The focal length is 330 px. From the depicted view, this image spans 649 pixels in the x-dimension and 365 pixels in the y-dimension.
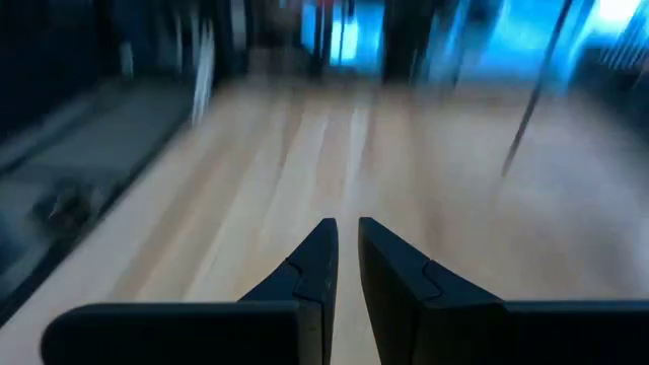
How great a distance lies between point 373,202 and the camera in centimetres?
39.9

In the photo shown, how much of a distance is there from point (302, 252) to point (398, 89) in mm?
632

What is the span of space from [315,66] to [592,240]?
1.809 ft

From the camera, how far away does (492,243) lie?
34.5 centimetres

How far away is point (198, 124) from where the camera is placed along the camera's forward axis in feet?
1.823

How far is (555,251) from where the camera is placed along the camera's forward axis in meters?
0.335

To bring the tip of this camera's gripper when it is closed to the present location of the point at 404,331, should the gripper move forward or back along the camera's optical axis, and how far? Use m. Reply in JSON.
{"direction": "back", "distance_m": 0.042}

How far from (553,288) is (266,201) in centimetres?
30.8

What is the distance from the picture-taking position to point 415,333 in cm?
6.1

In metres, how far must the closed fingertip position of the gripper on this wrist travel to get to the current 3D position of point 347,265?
0.233

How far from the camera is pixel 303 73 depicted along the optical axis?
701 millimetres

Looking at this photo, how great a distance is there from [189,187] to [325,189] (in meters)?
0.174

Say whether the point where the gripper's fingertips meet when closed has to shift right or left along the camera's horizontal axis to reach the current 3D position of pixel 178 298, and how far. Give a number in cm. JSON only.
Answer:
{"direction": "left", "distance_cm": 14.1}

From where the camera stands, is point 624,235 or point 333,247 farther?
point 624,235

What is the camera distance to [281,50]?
2.213 feet

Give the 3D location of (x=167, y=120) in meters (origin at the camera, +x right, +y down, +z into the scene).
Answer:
(-0.267, -0.108, 0.570)

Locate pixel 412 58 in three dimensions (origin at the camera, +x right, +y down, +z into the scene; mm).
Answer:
(181, -251, 667)

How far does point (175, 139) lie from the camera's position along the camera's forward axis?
1.694 feet

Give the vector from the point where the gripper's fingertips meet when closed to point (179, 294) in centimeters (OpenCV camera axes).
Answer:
(-14.2, 8.4, 19.4)

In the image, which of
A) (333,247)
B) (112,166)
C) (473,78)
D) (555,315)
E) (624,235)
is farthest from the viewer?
(473,78)

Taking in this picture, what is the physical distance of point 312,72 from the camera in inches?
27.64

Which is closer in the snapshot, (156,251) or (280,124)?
(156,251)

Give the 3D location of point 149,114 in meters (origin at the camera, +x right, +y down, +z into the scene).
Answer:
(-0.309, -0.122, 0.589)

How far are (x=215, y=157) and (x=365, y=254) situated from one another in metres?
0.421

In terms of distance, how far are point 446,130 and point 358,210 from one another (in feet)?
0.795

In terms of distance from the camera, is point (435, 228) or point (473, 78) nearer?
point (435, 228)

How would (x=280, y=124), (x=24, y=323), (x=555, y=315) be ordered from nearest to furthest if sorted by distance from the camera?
1. (x=555, y=315)
2. (x=24, y=323)
3. (x=280, y=124)
